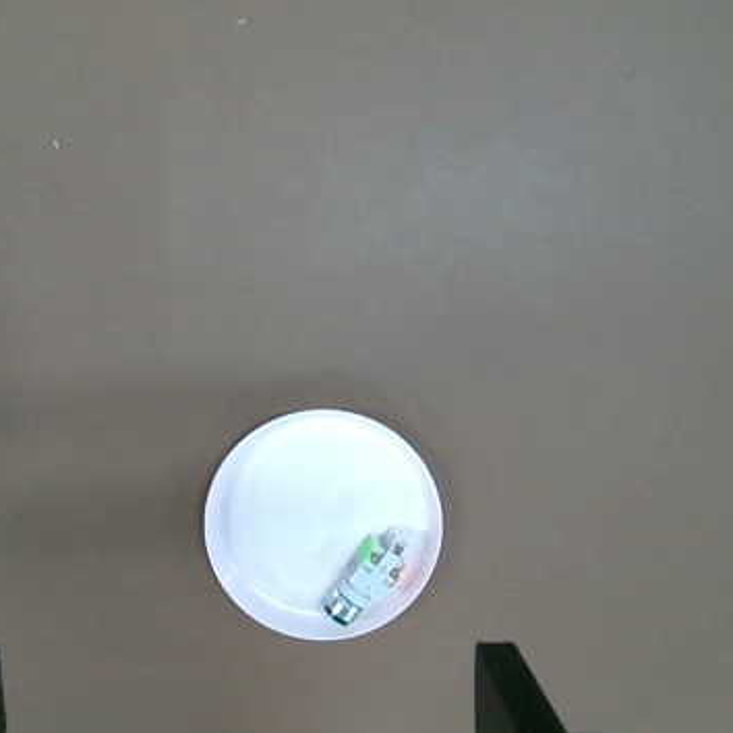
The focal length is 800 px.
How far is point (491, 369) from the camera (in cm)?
61.7
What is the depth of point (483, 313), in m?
0.612
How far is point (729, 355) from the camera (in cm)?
61.0
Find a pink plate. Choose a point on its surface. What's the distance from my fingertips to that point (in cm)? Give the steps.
Where the fingertips would meet: at (240, 659), depth ≈ 16.4 cm
Pink plate: at (278, 512), depth ≈ 62.6 cm
Forward = object depth − fingertip depth = 62.6 − 16.4 = 46.2 cm
Right of the fingertips ≈ 0.0 cm
Down from the fingertips ≈ 5.3 cm
Straight-line distance = √(forward² + right² + down²) = √(46.2² + 0.0² + 5.3²) = 46.5 cm
